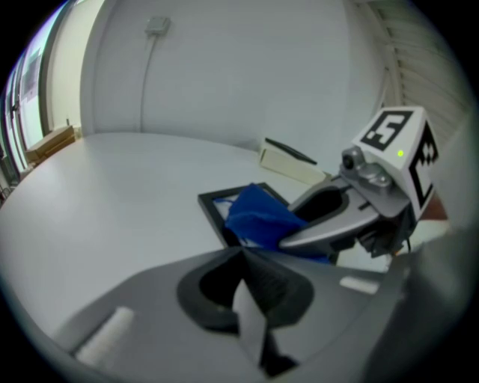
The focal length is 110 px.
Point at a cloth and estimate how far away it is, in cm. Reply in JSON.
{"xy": [257, 217], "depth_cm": 10.4}
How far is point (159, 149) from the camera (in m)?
0.272
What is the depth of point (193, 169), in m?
0.234
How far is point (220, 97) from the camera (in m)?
0.412
